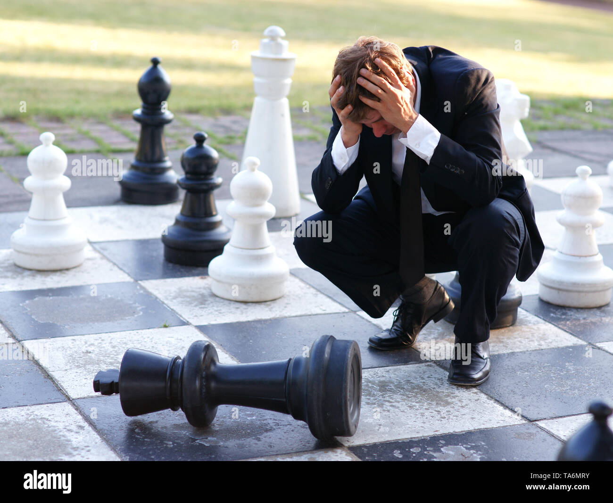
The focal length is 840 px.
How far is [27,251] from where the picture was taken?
147 inches

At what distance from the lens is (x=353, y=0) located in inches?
795

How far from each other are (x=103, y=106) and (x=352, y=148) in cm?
516

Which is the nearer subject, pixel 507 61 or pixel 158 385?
pixel 158 385

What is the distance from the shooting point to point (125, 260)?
396 cm

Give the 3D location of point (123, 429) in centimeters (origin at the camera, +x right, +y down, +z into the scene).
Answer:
(-53, 51, 242)

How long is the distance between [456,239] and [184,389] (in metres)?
1.04

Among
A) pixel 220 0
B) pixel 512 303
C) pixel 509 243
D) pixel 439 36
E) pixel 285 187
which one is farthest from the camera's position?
pixel 220 0

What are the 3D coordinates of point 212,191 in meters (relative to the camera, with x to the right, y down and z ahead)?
(-0.44, -0.28, 3.97)

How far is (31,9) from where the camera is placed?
14445mm

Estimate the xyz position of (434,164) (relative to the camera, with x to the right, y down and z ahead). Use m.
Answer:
(0.41, -0.27, 2.66)

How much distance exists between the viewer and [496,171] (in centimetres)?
273

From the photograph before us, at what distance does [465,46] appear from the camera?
523 inches

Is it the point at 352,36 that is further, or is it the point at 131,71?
the point at 352,36

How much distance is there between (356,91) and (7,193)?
2.99 metres

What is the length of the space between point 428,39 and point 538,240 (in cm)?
1115

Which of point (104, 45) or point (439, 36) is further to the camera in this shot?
point (439, 36)

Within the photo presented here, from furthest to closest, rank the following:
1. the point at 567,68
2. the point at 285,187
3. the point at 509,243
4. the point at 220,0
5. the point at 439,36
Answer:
1. the point at 220,0
2. the point at 439,36
3. the point at 567,68
4. the point at 285,187
5. the point at 509,243

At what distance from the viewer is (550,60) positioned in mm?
12500

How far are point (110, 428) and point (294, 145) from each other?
424 cm

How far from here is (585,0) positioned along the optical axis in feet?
78.0

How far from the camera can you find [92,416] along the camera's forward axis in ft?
8.14

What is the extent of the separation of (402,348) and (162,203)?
2.17 metres
